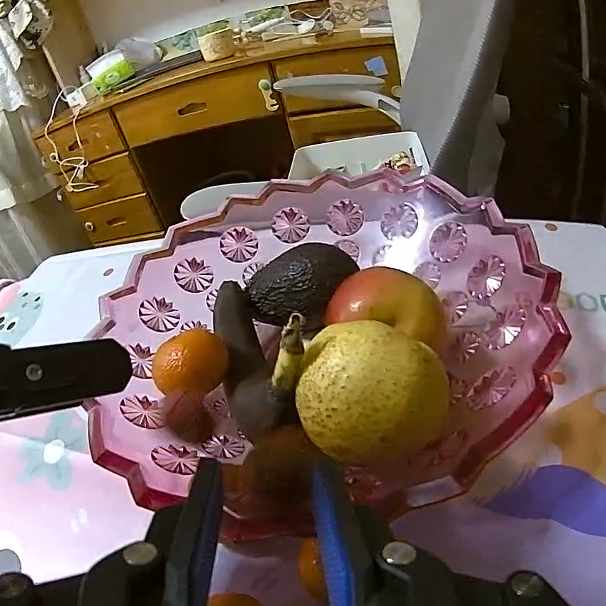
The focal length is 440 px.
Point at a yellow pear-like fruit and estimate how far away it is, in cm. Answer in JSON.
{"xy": [373, 389], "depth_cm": 15.2}
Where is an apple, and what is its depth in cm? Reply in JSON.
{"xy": [377, 293], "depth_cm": 21.9}
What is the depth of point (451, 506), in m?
0.197
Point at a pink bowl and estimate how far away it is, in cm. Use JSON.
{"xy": [475, 258], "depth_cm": 24.5}
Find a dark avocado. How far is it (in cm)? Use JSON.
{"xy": [298, 281], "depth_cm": 26.3}
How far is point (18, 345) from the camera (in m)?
0.404
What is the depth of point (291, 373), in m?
0.176
